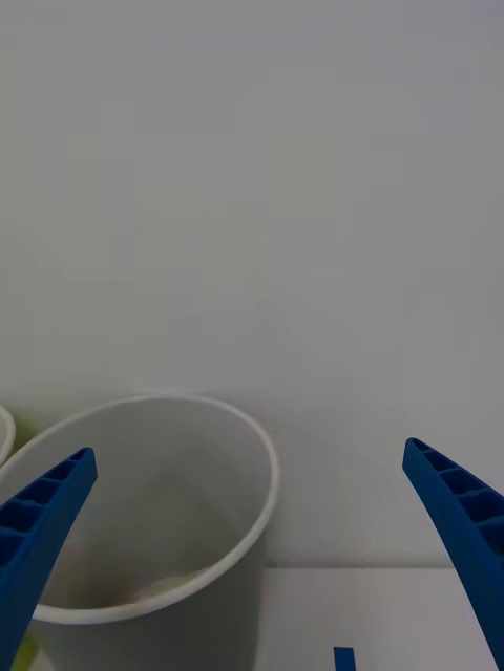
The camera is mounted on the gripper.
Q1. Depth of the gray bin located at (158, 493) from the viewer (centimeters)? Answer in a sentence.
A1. The distance between the lens and the gray bin located at (158, 493) is 40.7 cm.

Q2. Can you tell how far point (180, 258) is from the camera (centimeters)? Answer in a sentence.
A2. The range from the camera to point (180, 258) is 33.0 cm.

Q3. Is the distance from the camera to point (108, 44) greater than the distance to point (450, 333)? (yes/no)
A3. No.

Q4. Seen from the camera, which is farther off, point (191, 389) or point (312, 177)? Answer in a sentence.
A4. Given point (191, 389) and point (312, 177), the farther one from the lens is point (191, 389).

